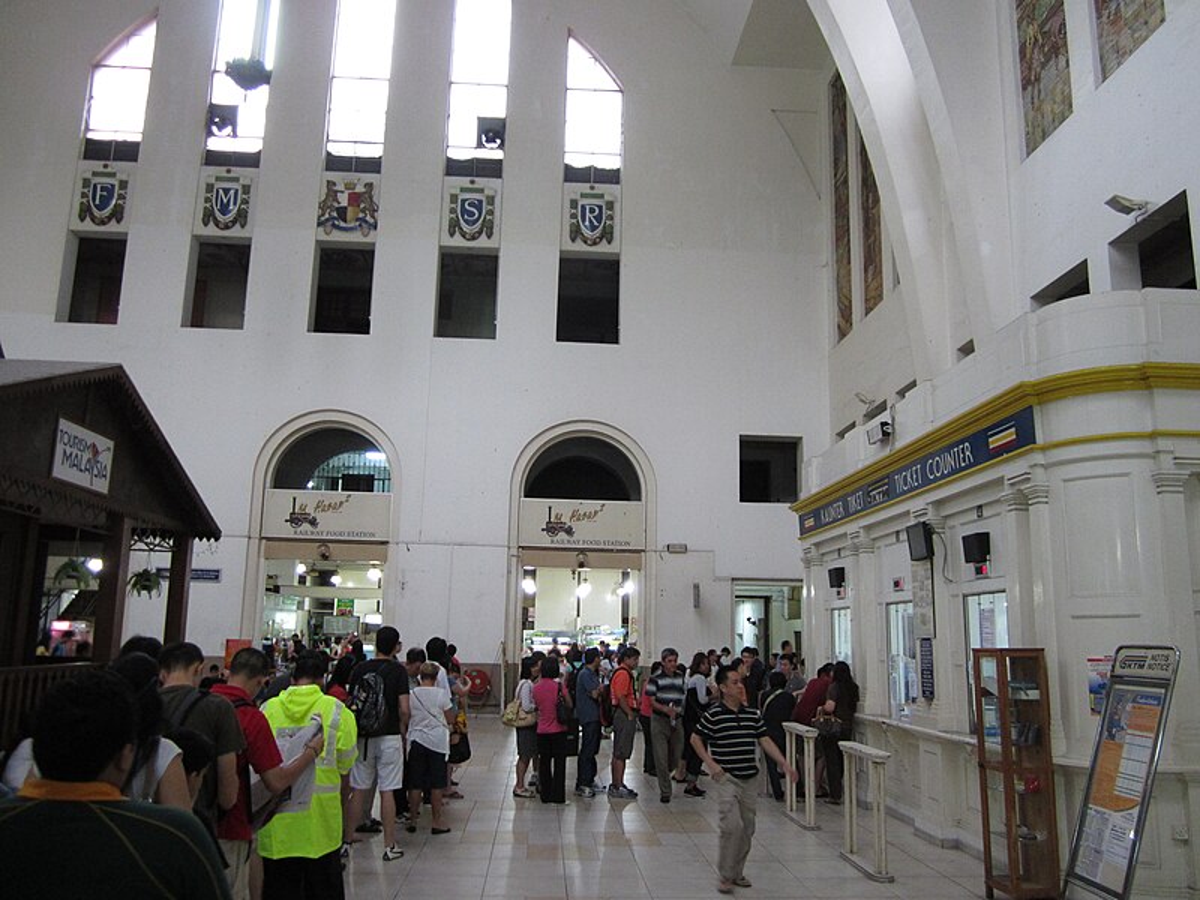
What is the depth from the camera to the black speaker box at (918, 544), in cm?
883.6
